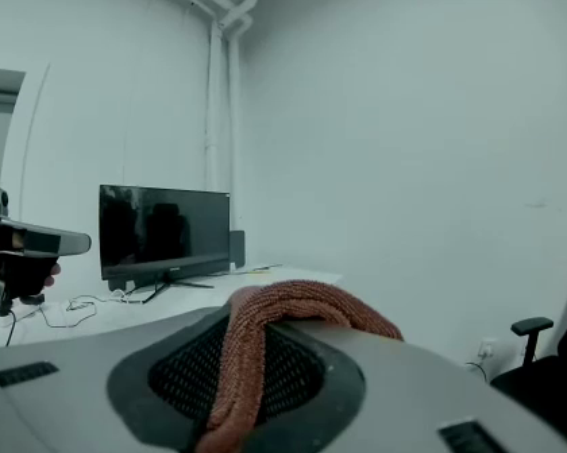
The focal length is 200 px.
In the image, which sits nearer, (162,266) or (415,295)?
(162,266)

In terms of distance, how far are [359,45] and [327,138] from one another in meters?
0.687

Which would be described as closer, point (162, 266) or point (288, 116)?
point (162, 266)

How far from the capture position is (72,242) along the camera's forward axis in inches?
6.09

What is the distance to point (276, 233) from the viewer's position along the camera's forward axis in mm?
1386

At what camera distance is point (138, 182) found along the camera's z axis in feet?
2.830

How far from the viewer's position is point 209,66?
46.57 inches

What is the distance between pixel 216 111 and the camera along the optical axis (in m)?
1.177

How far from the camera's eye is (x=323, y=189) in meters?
1.229

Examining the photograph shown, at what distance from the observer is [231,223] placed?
4.405 feet

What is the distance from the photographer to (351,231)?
1.166 metres

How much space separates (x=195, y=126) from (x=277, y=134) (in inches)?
22.52

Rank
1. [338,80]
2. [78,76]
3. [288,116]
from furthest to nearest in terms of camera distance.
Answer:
[288,116], [338,80], [78,76]

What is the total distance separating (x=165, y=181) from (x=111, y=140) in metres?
0.361

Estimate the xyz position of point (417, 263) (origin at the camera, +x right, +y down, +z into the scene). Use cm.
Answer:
(70.7, 20.1, 101.3)

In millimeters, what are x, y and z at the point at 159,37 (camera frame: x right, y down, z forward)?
(-763, -1253, 856)

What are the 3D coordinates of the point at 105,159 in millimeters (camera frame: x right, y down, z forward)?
(-836, -310, 715)

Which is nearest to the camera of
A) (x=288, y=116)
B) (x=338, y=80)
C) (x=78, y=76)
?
(x=78, y=76)

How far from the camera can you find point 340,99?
113.3 cm

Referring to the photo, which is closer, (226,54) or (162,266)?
(162,266)

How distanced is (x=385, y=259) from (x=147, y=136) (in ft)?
4.781

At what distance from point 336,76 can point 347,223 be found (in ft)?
3.086

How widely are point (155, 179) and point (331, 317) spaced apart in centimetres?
113.8
